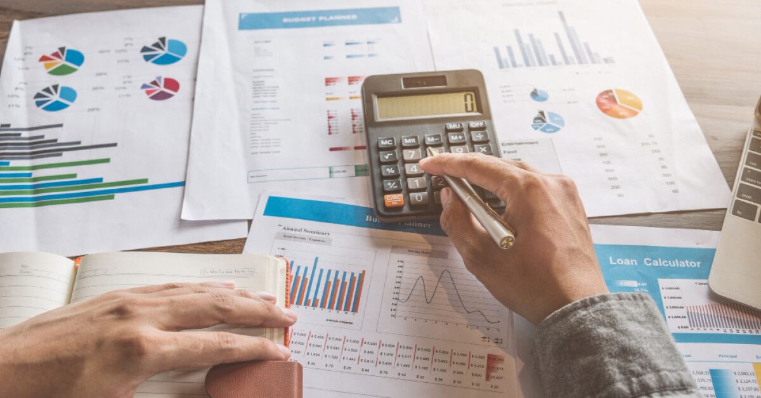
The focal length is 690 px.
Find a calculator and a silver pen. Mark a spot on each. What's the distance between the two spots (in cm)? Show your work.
Calculator: at (418, 130), depth: about 59.9 cm
Silver pen: at (480, 209), depth: about 51.5 cm
Difference in the image plane: about 7.9 cm
Depth difference = 59.9 - 51.5 = 8.4 cm
Distance = sqrt(difference in the image plane^2 + depth difference^2) = sqrt(7.9^2 + 8.4^2) = 11.5 cm
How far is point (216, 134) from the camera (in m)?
0.62
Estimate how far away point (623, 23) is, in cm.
71.6
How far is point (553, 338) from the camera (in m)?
0.47
